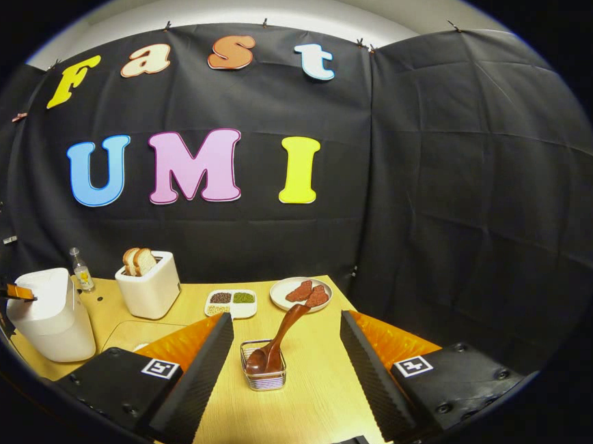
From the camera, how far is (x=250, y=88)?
72.8cm

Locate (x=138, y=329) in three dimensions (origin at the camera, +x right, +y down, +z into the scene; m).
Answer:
(-0.427, 0.339, 0.412)

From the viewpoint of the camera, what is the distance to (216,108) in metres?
0.700

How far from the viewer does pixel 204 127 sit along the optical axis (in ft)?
2.303

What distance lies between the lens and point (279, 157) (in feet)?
2.736

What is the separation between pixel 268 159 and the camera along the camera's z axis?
2.687ft

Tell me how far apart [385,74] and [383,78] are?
1.13 inches

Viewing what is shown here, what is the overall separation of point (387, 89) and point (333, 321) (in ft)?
3.829

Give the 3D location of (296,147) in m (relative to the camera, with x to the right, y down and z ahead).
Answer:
(0.001, -0.345, 0.851)

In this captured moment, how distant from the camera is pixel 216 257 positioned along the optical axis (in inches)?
32.38

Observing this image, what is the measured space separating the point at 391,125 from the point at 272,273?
94.9cm

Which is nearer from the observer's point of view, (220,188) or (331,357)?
(331,357)

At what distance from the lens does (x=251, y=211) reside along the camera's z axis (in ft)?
2.743

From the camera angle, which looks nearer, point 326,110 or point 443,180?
point 443,180

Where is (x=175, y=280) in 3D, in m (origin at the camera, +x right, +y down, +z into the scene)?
(-0.392, 0.220, 0.613)

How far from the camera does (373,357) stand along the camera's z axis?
0.081 m

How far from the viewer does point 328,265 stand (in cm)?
102.6

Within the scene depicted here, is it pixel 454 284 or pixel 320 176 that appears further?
pixel 320 176

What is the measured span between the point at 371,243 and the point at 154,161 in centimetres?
101.3

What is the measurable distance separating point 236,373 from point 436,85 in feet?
4.239

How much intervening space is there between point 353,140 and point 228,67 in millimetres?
689

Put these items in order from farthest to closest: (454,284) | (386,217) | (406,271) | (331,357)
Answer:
1. (386,217)
2. (406,271)
3. (454,284)
4. (331,357)

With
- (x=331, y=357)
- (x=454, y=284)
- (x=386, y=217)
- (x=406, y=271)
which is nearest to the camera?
(x=331, y=357)
